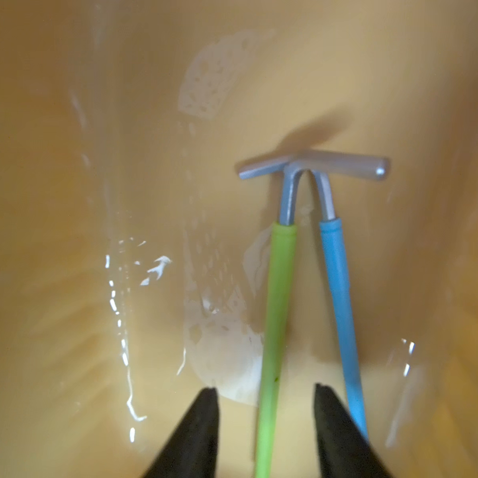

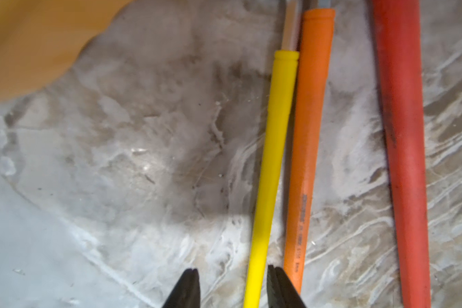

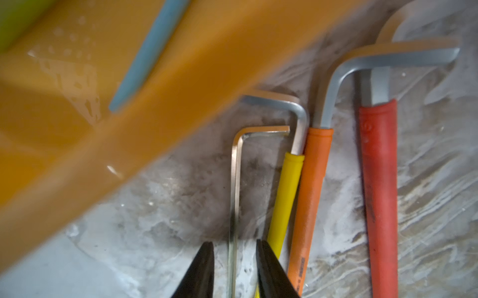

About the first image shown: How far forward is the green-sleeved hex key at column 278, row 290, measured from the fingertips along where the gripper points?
2 cm
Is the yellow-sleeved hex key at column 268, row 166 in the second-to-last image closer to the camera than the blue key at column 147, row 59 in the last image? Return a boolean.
False
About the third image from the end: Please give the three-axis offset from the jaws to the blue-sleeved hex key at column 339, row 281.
2 cm to the right; 4 cm up; 1 cm forward
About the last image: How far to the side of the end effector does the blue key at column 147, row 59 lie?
4 cm to the left
